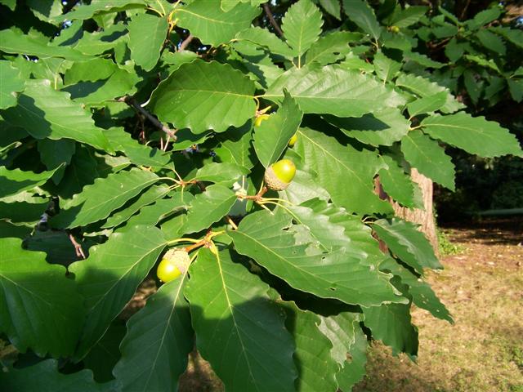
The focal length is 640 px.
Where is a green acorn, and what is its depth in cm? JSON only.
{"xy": [279, 175], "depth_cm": 48.7}
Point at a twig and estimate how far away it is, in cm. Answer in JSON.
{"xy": [148, 116], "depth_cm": 59.9}
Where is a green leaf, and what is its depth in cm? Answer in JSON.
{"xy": [309, 261], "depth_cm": 43.1}
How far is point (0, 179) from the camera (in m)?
0.44
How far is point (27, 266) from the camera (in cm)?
40.6
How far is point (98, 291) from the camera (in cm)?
43.6
